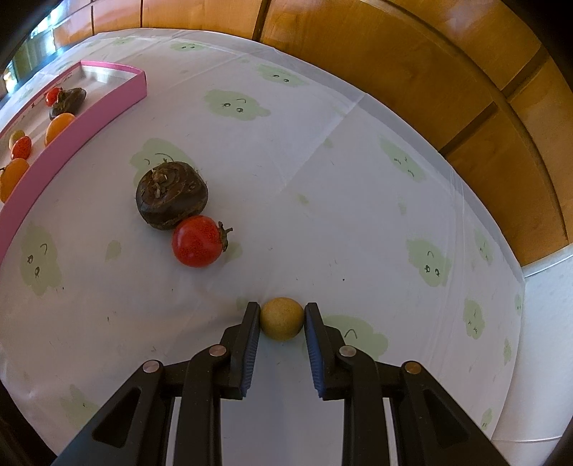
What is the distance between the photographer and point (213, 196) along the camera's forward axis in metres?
0.14

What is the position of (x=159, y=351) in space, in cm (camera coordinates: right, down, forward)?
(-6.8, 5.6, 9.8)

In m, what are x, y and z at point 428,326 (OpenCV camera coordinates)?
(0.126, 0.066, 0.152)

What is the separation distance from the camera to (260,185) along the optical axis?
0.490 ft

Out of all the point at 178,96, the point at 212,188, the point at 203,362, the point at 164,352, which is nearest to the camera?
the point at 203,362

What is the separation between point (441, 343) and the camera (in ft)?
0.49

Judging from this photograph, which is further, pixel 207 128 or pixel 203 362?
pixel 207 128

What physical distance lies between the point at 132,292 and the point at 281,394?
0.344 feet

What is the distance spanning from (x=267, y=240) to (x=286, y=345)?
65 millimetres

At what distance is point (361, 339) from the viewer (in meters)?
0.13

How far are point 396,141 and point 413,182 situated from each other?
0.211 ft

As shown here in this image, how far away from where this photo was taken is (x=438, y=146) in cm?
26.9

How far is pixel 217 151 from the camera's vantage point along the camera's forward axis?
5.89 inches

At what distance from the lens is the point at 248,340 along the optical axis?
3.44 inches

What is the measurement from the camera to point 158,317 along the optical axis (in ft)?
0.34

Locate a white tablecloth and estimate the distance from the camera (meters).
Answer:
[322,179], 0.167 meters

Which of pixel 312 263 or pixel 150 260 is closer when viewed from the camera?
pixel 150 260

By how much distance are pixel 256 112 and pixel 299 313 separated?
0.18 meters
